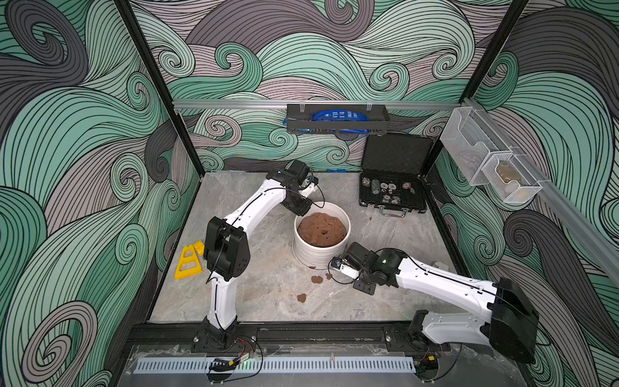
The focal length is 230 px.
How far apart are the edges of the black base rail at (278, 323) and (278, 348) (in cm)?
6.8
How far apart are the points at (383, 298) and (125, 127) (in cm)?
103.2
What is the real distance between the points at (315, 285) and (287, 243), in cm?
20.1
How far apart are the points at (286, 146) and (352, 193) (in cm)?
40.4
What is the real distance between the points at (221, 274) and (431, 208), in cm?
97.9
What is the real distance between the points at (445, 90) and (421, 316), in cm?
84.8
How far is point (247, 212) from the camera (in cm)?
55.6
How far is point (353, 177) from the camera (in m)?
1.22
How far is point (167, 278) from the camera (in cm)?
87.5
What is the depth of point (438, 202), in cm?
115.7
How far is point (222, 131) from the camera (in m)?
1.09
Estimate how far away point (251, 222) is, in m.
0.54
